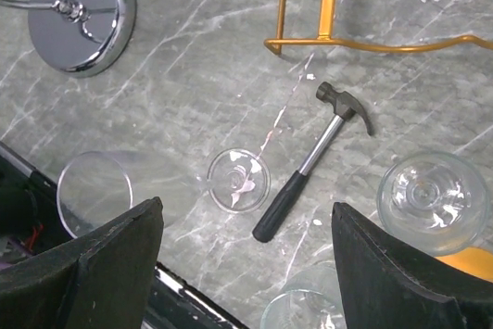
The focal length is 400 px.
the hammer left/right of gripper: right
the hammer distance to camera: 36.9cm
